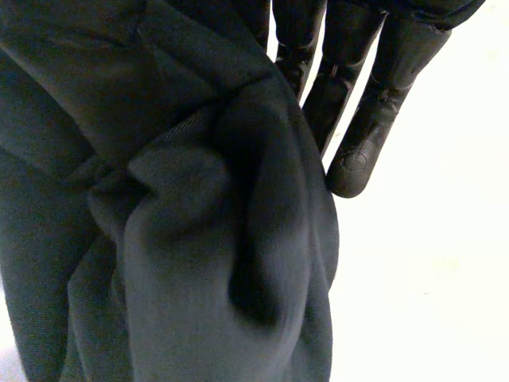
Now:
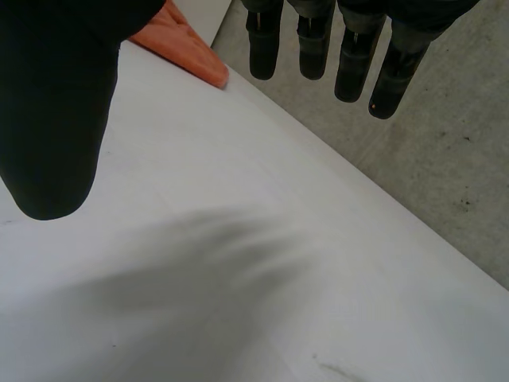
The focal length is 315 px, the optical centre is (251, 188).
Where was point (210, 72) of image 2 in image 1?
out of view
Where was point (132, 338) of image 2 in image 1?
out of view
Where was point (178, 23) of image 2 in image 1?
out of view
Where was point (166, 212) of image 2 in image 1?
out of view
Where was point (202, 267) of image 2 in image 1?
out of view
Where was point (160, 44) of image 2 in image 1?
out of view
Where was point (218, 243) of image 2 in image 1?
out of view
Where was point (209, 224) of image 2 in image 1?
out of view
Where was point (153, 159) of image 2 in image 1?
out of view
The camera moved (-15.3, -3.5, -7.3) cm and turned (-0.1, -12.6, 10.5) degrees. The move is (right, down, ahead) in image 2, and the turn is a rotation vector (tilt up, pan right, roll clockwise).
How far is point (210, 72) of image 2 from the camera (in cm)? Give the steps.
Same point in image 1: out of view, so can't triangulate
Estimated depth ≈ 57.4 cm
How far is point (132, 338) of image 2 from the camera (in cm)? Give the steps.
Same point in image 1: out of view, so can't triangulate
Estimated depth ≈ 14.2 cm
